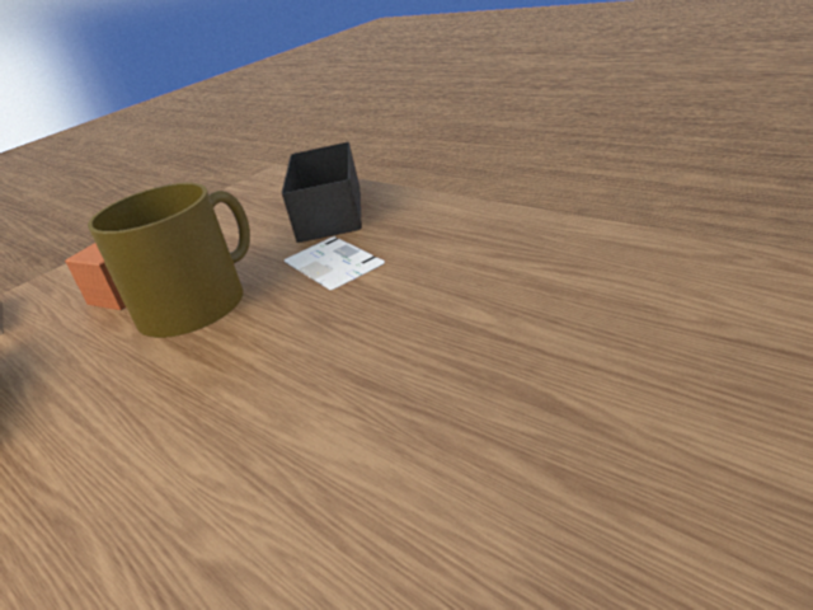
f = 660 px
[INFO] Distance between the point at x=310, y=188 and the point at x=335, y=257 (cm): 7
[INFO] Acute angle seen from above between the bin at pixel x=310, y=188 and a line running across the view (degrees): 86
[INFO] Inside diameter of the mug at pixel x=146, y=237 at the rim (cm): 8
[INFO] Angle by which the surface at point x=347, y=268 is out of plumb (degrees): 90
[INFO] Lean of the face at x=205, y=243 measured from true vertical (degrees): 0
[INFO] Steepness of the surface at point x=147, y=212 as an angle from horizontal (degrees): 90
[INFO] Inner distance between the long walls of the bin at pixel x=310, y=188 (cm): 6
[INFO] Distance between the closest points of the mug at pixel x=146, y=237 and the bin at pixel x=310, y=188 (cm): 5
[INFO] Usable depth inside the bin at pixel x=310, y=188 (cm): 5
